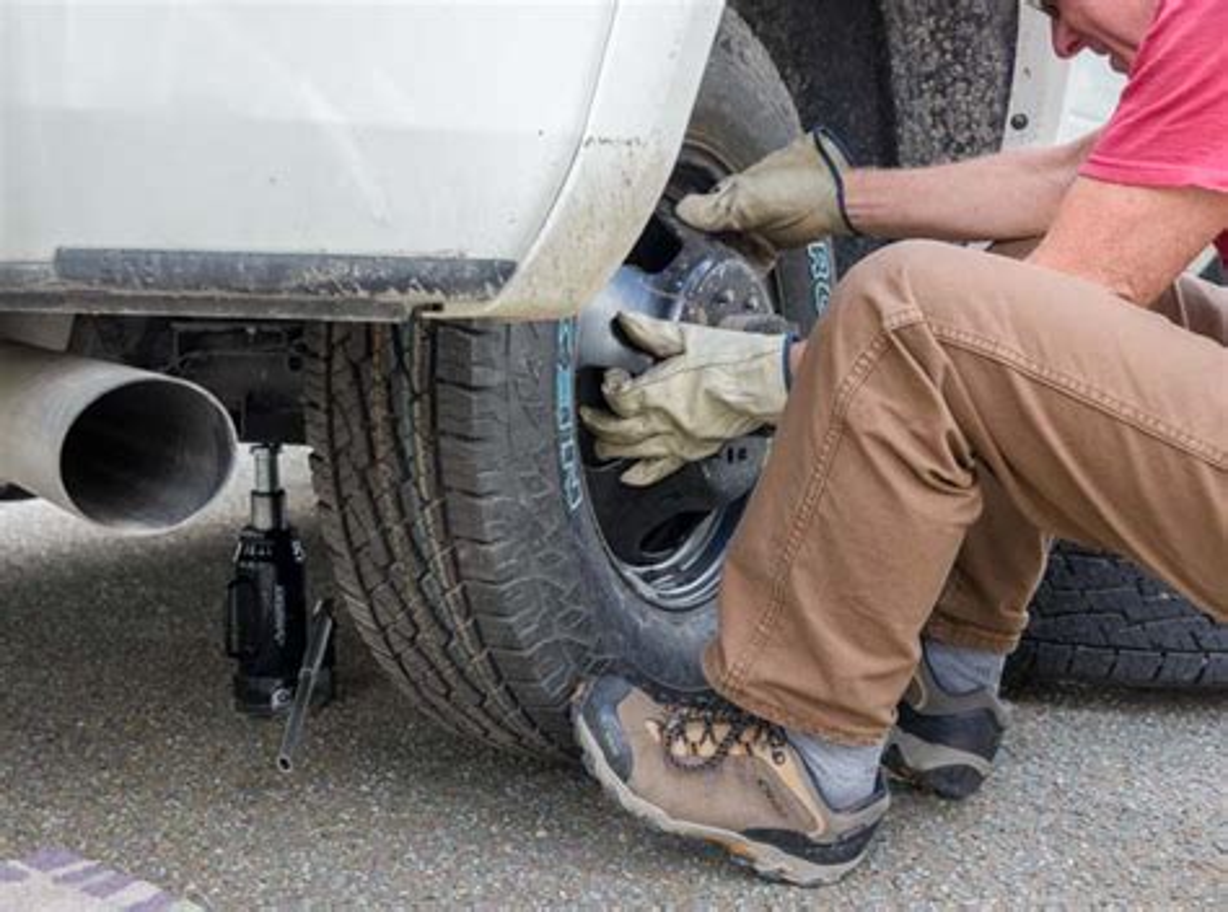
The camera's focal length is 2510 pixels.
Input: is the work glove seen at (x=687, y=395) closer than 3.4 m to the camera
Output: Yes.
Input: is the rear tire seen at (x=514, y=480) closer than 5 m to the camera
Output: Yes.
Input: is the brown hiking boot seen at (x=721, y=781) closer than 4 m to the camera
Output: Yes.
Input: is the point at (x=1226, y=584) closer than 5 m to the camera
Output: Yes.
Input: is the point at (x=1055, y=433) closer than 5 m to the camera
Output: Yes.
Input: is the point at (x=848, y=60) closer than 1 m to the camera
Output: No.
